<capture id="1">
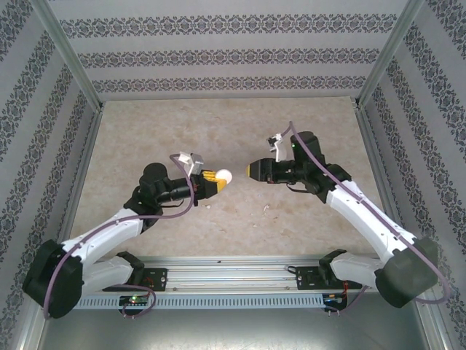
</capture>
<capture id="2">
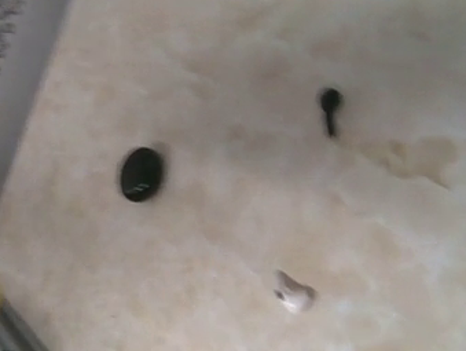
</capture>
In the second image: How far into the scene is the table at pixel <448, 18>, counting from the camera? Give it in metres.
approx. 0.334 m
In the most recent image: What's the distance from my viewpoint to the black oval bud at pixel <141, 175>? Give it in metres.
approx. 0.458 m
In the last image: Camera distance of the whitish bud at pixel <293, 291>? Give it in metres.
approx. 0.345 m
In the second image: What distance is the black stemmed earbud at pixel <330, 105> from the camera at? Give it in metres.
approx. 0.360 m
